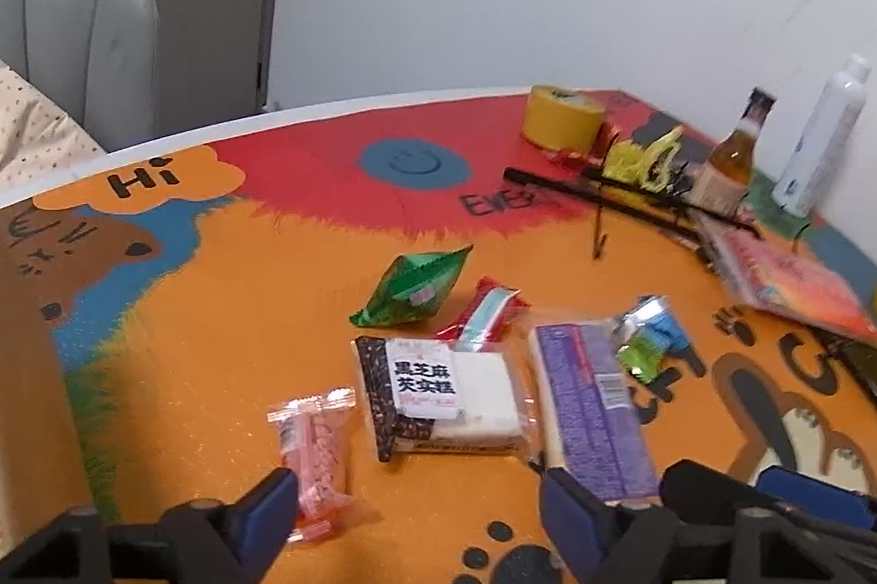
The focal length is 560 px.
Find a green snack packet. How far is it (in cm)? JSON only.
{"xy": [412, 290], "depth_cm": 27.6}
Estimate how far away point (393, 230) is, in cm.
37.2
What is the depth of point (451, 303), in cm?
33.1
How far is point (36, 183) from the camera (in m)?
0.350
